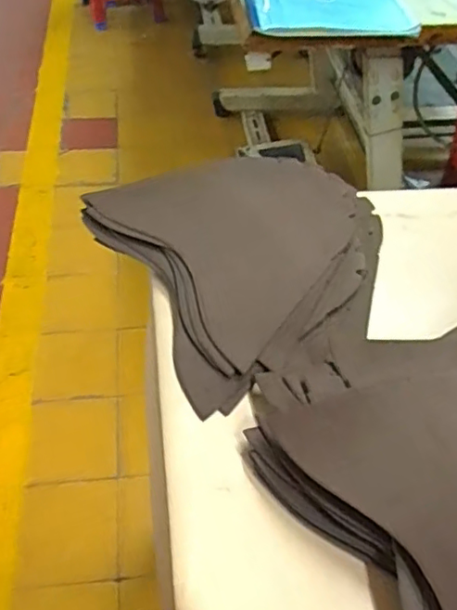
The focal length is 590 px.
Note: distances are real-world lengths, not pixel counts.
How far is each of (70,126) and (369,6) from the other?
3.890ft

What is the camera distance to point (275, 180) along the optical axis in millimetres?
615

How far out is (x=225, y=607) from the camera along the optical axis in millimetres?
394

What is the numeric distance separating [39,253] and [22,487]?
0.652 m

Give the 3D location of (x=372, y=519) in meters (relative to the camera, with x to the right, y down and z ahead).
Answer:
(0.096, 0.142, 0.403)

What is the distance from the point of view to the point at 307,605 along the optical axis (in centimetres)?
39.7

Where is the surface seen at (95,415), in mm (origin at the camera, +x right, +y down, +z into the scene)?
(-289, 240, 1290)

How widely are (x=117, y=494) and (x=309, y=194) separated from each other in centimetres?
83.4

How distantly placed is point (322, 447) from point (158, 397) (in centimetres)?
14.3

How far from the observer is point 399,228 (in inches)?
24.64

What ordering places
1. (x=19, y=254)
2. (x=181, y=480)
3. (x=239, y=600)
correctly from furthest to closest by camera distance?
(x=19, y=254)
(x=181, y=480)
(x=239, y=600)

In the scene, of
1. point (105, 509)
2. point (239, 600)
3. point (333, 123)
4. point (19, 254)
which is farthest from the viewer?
point (333, 123)

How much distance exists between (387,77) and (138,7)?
1354mm

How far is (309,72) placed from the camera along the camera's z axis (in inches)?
86.75

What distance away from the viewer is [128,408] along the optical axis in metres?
1.294

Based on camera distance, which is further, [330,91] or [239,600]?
[330,91]

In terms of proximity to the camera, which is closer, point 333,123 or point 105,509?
point 105,509

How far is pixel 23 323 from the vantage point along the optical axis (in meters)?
1.462

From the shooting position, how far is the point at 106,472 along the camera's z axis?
122.4 centimetres

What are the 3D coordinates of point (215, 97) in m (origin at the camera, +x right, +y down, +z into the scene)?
(-0.043, -0.683, 1.936)

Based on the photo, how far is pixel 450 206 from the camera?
2.155ft

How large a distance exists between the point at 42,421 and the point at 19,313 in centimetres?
32.2

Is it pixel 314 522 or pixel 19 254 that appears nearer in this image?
pixel 314 522
